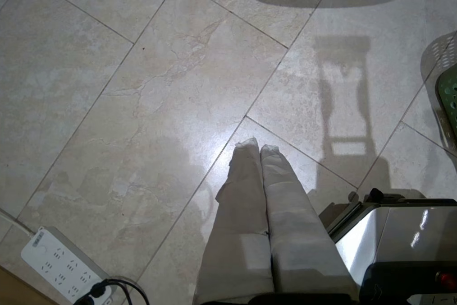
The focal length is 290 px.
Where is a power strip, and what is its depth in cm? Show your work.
Position in the image: (50, 254)
Opposite edges: (32, 237), (90, 289)
Apparent span = √((90 - 32)² + (289 - 237)²) = 78 px
Actual span ≈ 18.3 cm
Distance from the camera = focal length × actual span / apparent span = 290 × 18.3 / 78 = 68.0 cm
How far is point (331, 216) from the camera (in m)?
0.712
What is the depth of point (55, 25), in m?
0.736
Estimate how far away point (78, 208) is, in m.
0.714
